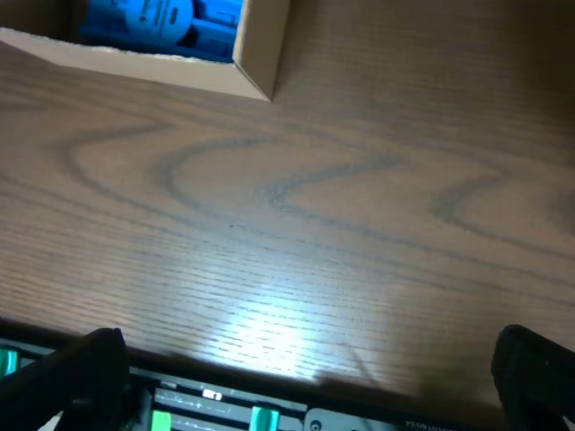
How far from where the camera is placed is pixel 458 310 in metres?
0.309

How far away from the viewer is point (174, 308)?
1.133 feet

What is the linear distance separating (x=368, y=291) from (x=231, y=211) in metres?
0.132

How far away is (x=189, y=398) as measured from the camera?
330 millimetres

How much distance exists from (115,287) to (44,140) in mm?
145

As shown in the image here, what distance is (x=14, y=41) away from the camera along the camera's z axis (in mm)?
273

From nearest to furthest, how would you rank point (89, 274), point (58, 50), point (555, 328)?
point (58, 50) < point (555, 328) < point (89, 274)

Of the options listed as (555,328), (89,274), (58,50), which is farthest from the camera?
(89,274)

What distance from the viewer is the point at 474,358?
31.0cm

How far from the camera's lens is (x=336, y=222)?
1.049ft

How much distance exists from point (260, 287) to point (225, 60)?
0.187 m

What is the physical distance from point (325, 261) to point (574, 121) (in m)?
0.224

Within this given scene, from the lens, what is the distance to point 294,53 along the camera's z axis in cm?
31.6

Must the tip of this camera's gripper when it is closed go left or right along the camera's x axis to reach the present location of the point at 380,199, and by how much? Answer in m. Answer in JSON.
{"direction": "right", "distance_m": 0.071}

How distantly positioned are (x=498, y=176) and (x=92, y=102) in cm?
34.6

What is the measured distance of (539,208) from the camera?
0.295m

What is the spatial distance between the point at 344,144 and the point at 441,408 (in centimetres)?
23.4

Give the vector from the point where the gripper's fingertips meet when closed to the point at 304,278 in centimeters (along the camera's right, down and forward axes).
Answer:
(1.0, 1.8, 23.2)

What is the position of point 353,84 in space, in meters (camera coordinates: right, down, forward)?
(0.054, -0.106, 0.311)

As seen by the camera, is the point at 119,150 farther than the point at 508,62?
Yes

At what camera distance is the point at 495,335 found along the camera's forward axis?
0.306m

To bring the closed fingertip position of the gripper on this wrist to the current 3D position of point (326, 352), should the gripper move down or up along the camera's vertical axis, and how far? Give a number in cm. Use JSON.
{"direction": "down", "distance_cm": 8.1}

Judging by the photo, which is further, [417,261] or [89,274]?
[89,274]

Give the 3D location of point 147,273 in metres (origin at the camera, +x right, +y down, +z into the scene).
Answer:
(-0.122, 0.051, 0.347)

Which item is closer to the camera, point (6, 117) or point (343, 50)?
point (343, 50)

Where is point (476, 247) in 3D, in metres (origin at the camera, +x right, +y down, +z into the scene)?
(0.152, 0.025, 0.304)

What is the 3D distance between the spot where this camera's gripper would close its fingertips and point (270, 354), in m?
0.256
